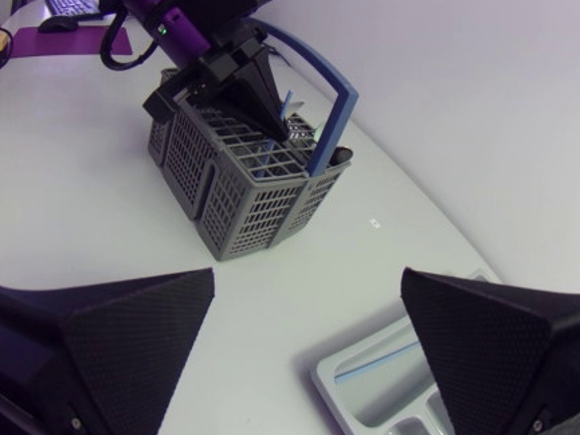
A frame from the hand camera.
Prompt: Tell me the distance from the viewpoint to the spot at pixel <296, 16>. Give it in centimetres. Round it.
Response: 92 cm

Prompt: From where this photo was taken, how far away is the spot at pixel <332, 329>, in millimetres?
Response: 318 mm

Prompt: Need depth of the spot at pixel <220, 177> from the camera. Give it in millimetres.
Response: 276 mm

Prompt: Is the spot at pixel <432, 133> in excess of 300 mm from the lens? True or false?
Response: true

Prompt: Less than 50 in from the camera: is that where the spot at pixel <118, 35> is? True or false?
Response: true

